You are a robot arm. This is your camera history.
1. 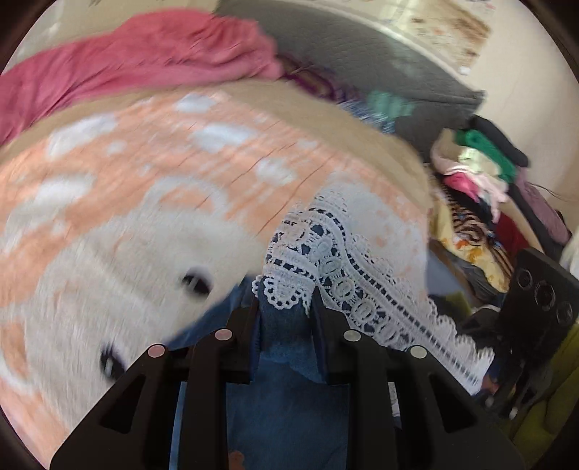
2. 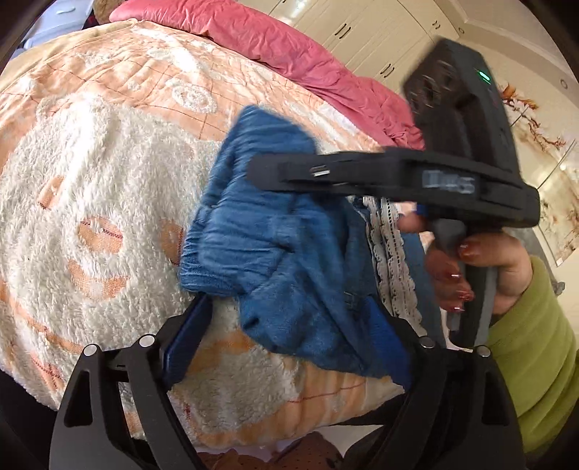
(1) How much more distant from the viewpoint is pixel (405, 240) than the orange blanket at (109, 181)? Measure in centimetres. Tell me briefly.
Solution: Around 18cm deeper.
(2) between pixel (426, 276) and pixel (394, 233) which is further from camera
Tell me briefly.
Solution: It would be pixel (426, 276).
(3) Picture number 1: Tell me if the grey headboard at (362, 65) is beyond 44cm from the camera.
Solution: yes
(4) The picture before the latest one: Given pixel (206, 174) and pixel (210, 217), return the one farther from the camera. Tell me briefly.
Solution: Pixel (206, 174), by depth.
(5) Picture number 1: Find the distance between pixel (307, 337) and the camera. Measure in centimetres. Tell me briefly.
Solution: 10cm from the camera.
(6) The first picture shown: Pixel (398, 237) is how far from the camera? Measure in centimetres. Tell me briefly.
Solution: About 36cm from the camera.
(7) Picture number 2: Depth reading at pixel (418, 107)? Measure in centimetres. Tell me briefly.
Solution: Around 12cm.
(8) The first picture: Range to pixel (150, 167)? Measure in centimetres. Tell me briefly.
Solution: The depth is 26cm.
